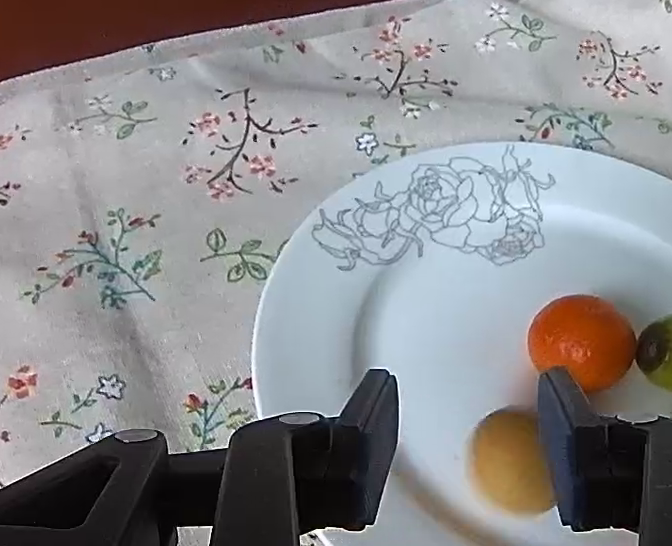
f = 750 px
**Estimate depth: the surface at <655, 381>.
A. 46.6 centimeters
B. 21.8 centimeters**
B.

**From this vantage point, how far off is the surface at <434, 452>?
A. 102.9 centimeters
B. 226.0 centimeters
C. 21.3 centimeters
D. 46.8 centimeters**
C.

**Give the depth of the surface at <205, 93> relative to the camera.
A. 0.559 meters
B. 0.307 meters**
B.

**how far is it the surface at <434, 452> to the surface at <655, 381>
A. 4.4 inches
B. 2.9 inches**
B.

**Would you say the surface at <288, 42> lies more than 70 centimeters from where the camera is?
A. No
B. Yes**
A.

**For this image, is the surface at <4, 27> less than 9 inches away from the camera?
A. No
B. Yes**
A.

